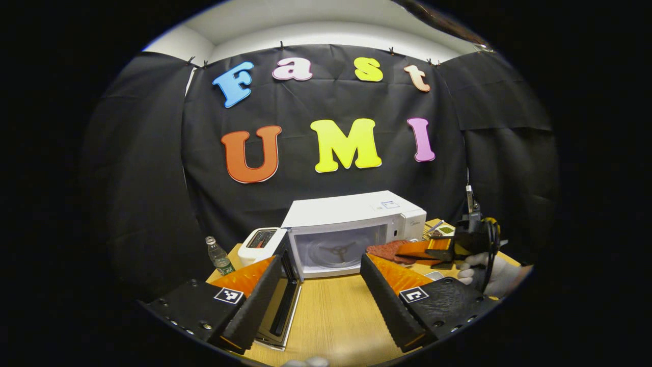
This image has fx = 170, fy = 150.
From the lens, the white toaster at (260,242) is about 17.8 inches away.
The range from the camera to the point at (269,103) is 26.9 inches.
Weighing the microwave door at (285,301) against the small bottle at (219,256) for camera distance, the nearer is the microwave door.
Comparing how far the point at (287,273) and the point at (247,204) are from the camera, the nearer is the point at (287,273).
